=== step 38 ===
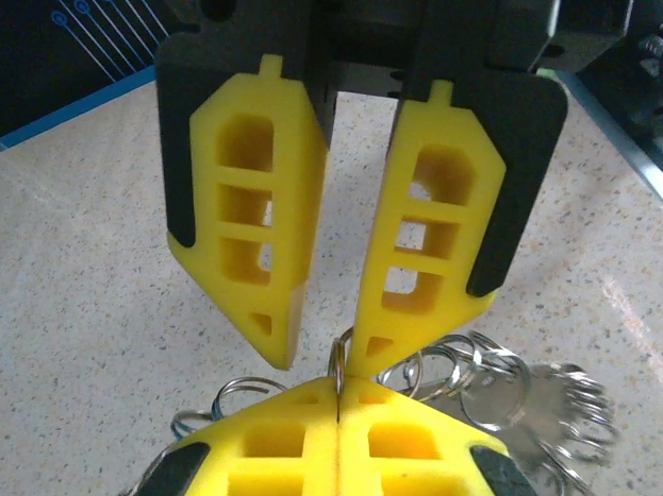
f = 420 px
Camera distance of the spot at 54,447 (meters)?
0.279

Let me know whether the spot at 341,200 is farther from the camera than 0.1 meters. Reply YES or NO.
YES

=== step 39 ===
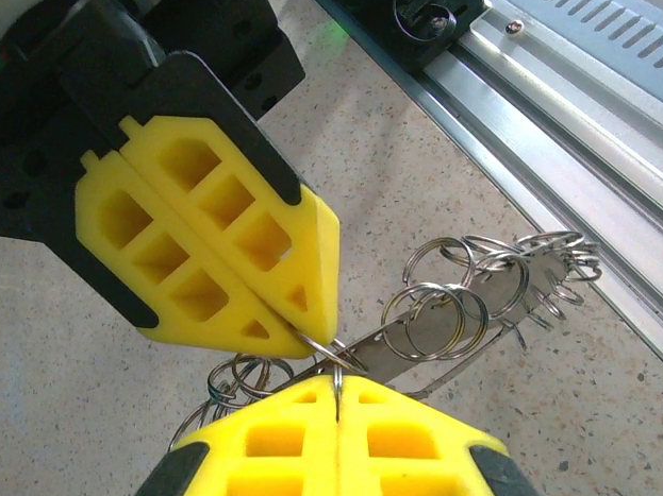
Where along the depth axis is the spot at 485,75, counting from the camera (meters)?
0.275

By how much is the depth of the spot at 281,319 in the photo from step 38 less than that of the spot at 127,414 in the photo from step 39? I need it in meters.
0.251

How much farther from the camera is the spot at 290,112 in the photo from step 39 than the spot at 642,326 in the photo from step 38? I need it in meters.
0.161

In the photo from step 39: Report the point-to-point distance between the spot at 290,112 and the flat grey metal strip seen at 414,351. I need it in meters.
0.285

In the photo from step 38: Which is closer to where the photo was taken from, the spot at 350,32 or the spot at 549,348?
spot at 350,32

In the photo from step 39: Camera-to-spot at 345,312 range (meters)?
0.270

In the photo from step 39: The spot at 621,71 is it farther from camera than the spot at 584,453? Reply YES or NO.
YES

